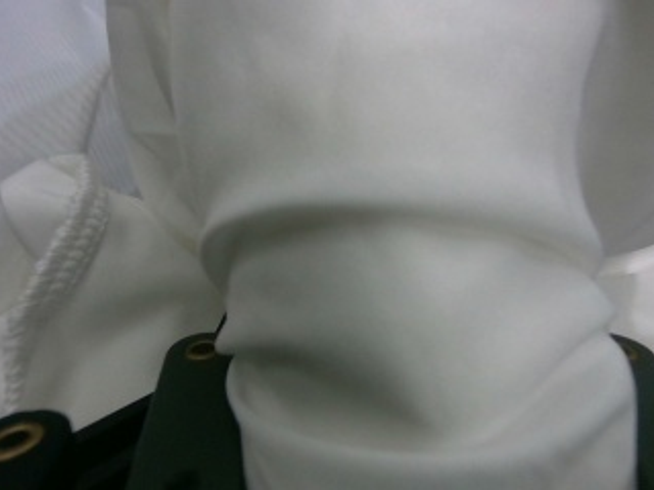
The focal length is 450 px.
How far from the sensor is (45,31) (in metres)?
0.453

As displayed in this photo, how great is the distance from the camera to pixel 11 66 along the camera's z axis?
1.335 feet

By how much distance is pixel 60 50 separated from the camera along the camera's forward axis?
446mm

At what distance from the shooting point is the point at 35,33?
445 millimetres

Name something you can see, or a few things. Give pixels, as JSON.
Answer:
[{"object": "smooth white fabric", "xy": [403, 205]}, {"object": "stitched hem", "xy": [56, 266]}]

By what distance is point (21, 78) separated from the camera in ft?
1.326

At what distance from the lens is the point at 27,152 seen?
362 millimetres

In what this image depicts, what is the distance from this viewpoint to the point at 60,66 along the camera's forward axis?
43.4cm
